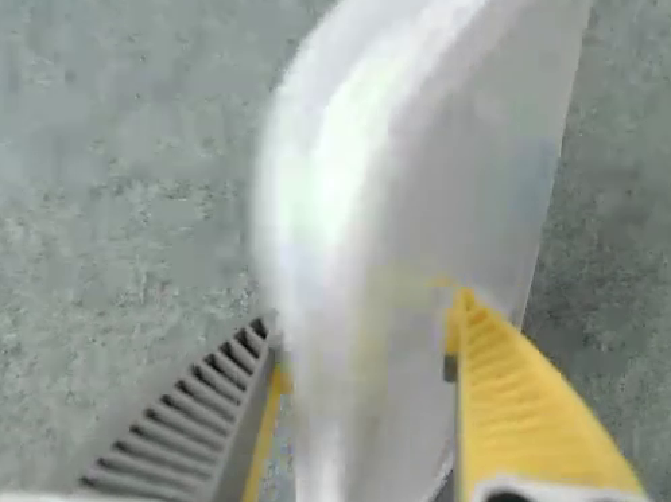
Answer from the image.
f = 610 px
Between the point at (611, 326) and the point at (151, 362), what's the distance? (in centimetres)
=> 21.0
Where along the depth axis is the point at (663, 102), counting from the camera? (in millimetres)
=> 301
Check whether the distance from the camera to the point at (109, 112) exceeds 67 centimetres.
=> no
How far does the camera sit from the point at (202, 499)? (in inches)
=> 3.1
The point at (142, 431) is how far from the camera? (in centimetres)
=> 9.0
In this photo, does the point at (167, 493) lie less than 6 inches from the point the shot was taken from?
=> yes
